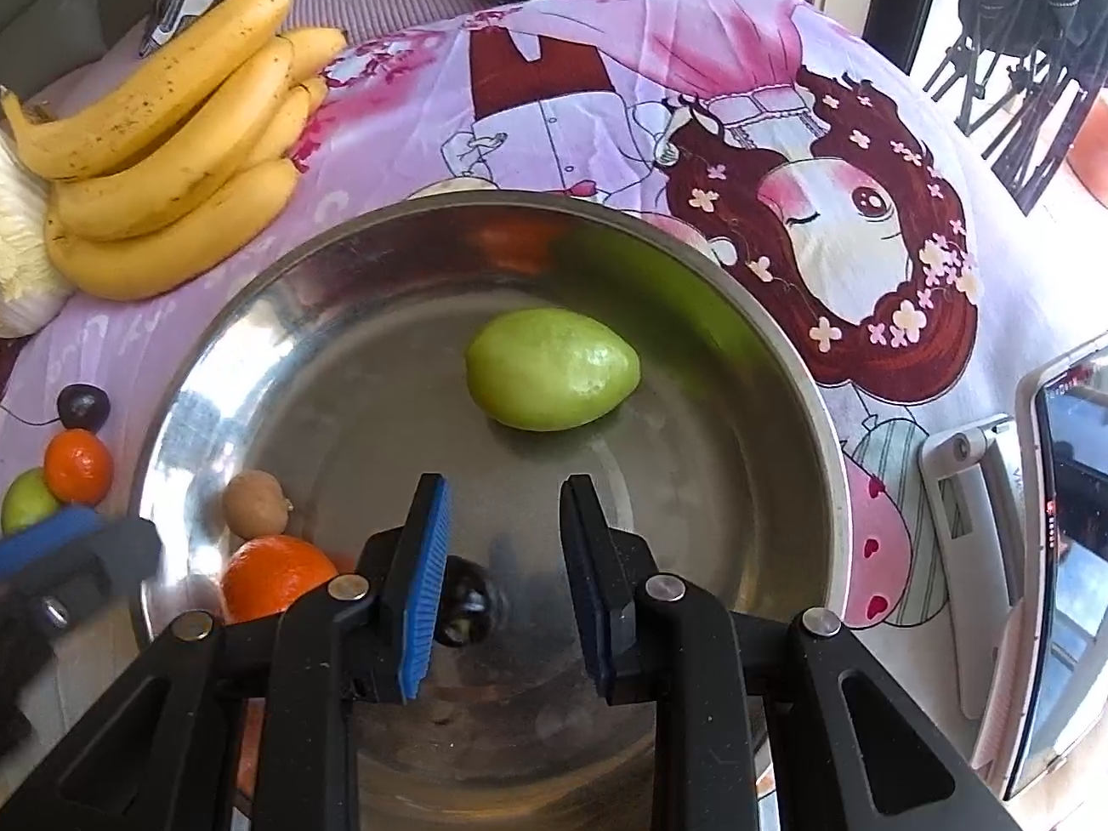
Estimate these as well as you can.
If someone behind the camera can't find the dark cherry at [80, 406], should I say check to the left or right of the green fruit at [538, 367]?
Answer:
left
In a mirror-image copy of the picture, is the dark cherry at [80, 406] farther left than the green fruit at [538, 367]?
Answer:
no
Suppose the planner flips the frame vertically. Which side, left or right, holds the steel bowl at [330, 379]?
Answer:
left
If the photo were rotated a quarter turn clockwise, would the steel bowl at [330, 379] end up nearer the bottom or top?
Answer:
top
